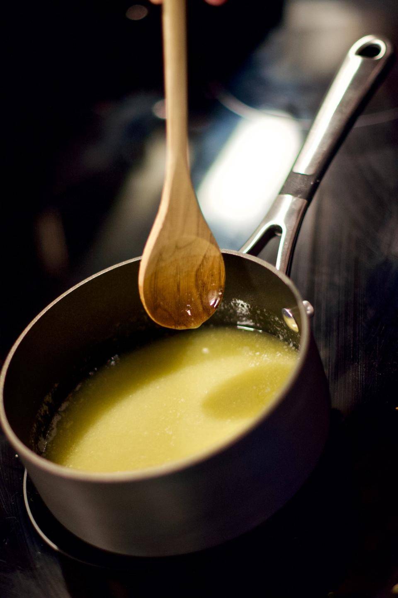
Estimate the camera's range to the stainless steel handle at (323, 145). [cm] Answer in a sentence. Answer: From the viewpoint of this photo, the stainless steel handle at (323, 145) is 50.8 centimetres away.
